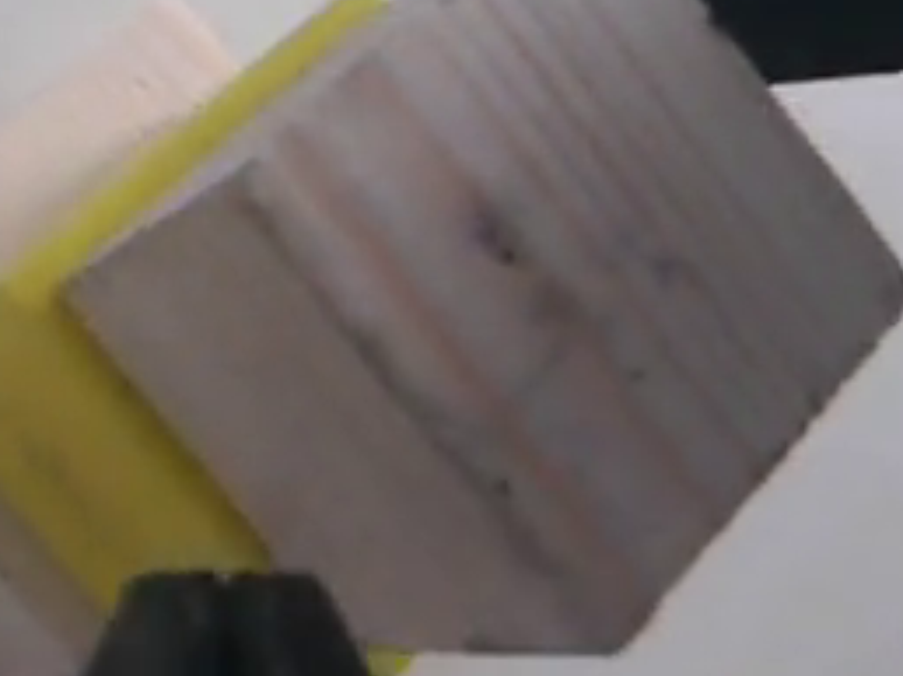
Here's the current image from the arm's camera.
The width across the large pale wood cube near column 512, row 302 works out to 0.065 metres.
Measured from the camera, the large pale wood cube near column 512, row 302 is 0.142 metres away.
